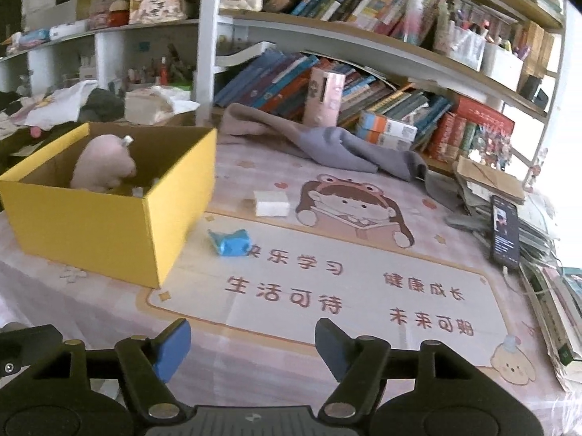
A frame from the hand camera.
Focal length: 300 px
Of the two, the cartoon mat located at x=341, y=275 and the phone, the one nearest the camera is the cartoon mat.
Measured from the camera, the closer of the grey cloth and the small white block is the small white block.
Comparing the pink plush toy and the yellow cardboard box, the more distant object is the pink plush toy.
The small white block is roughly 2.0 inches across.
